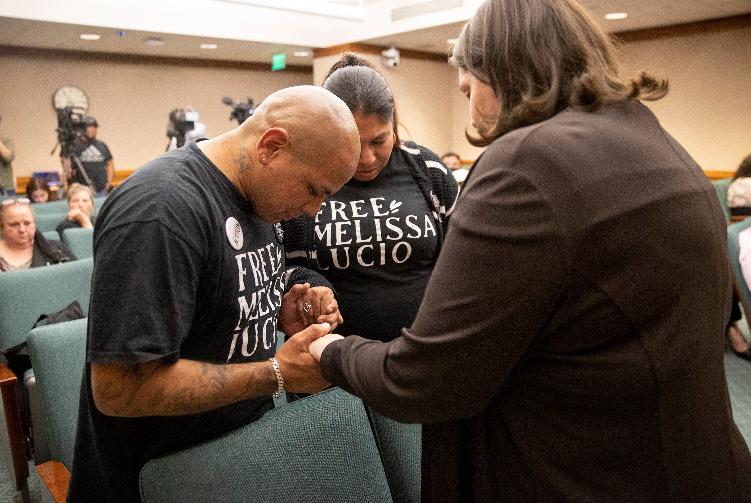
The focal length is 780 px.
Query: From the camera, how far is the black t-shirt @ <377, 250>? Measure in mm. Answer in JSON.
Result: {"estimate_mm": 1859}
